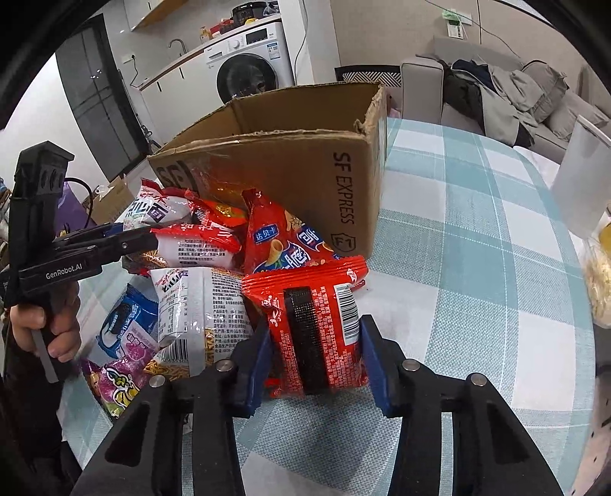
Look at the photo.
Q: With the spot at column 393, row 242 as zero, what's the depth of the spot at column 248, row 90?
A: 1092 millimeters farther.
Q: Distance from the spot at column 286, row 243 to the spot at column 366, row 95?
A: It comes to 185 millimeters.
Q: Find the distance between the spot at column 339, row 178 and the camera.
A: That's 121 millimeters.
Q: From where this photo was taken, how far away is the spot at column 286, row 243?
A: That's 138 millimeters.
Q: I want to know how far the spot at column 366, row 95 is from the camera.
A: The depth is 192 millimeters.
